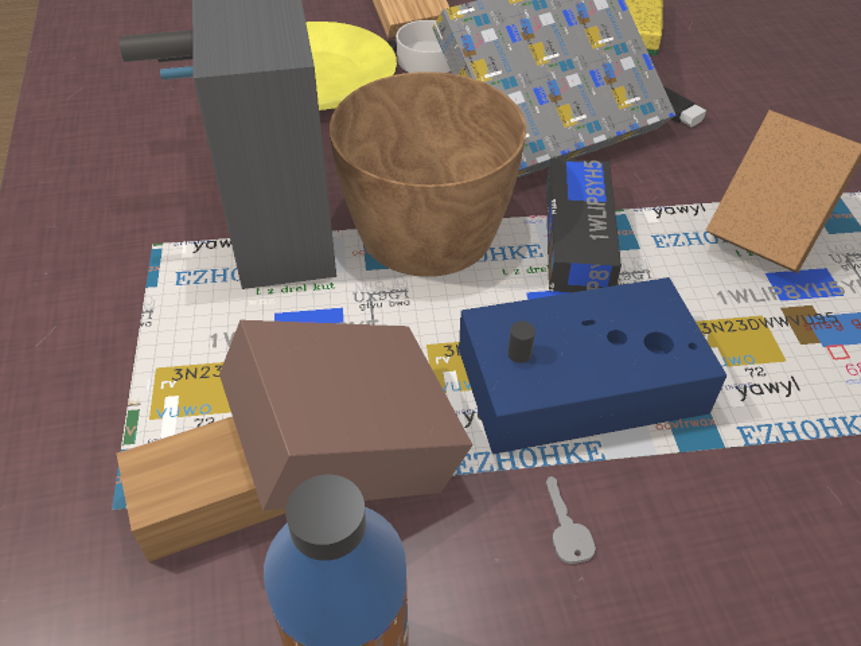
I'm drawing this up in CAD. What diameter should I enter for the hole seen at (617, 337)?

Around 1.3 cm.

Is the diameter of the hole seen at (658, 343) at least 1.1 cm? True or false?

True.

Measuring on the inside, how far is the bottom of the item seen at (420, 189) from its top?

Around 9.7 cm.

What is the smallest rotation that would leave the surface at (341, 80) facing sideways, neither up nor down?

Around 90 deg.

